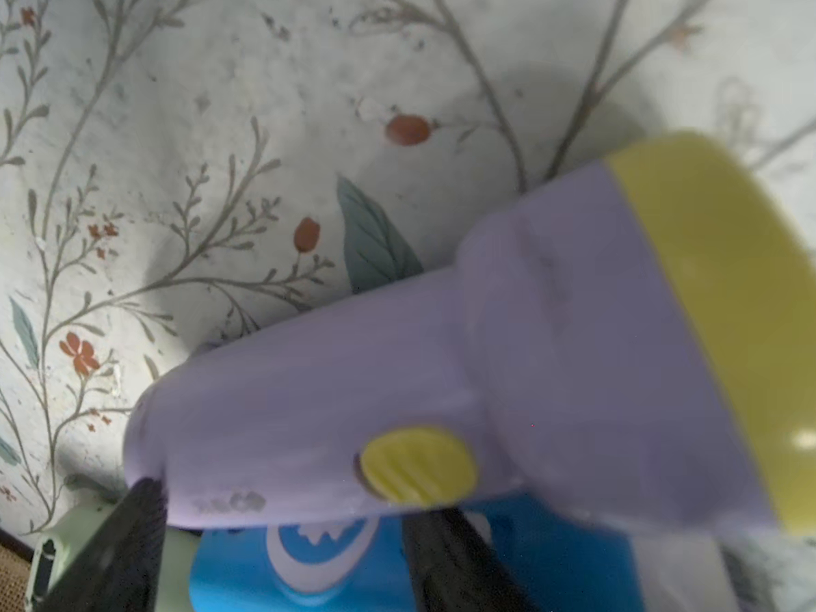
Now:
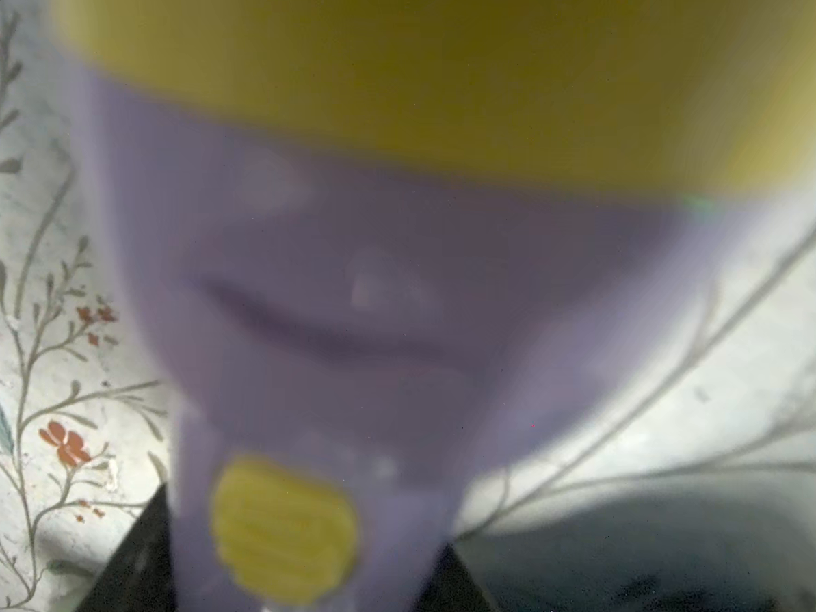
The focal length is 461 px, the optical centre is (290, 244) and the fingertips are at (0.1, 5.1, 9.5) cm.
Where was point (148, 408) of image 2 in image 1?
[143, 312]
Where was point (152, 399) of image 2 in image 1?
[145, 304]
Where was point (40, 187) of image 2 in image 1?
[62, 126]
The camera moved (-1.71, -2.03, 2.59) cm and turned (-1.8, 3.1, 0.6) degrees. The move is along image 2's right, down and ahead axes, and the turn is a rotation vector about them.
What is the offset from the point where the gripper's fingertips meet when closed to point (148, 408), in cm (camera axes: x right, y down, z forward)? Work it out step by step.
In image 1: (143, 312)
Lens distortion: small
With the camera's turn undone = (143, 312) rotated by (1.8, -3.1, -0.6) degrees = (116, 300)
Parallax in y = 300 - 408 = -108 px
Pixels from centre = 300 - 244 = 56 px
Depth = (focal length * move down - pixels from centre * move ahead) / parallax = (461 * (-2.03) - 56 * 2.59) / (-108) = (-935.83 - 145.04) / (-108) = -1080.87 / (-108) = 10.0 cm
Right of the camera: about -3.1 cm
Down from the camera: about 3.3 cm
From the fingertips = (right, down, depth) - fingertips = (-3.1, 3.3, 10.0) - (0.1, 5.1, 9.5) = (-3.2, -1.8, 0.5) cm
If I closed now, would that point be between the fingertips? maybe
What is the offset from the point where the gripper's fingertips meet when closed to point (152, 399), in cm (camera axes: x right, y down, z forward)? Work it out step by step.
In image 1: (145, 304)
Lens distortion: small
With the camera's turn undone = (145, 304) rotated by (1.8, -3.1, -0.6) degrees = (118, 292)
Parallax in y = 292 - 399 = -107 px
Pixels from centre = 292 - 244 = 48 px
Depth = (focal length * move down - pixels from centre * move ahead) / parallax = (461 * (-2.03) - 48 * 2.59) / (-107) = (-935.83 - 124.32) / (-107) = -1060.15 / (-107) = 9.9 cm
Right of the camera: about -3.0 cm
Down from the camera: about 3.1 cm
From the fingertips = (right, down, depth) - fingertips = (-3.0, 3.1, 9.9) - (0.1, 5.1, 9.5) = (-3.1, -2.0, 0.4) cm
If I closed now, would that point be between the fingertips? maybe
